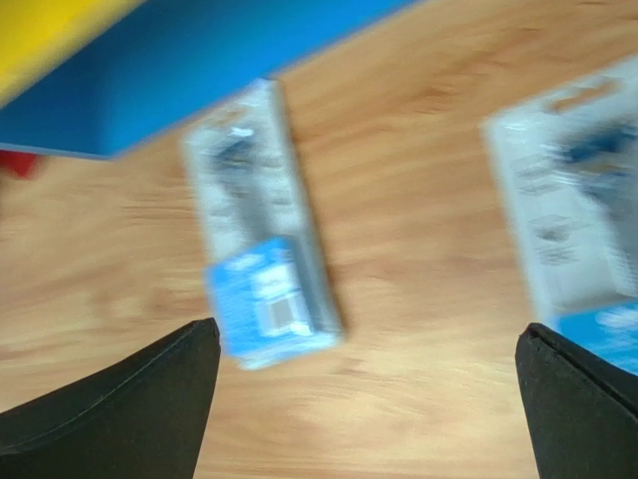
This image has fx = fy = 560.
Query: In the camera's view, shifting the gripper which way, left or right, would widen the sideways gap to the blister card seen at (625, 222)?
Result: left
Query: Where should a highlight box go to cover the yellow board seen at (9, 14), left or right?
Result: left
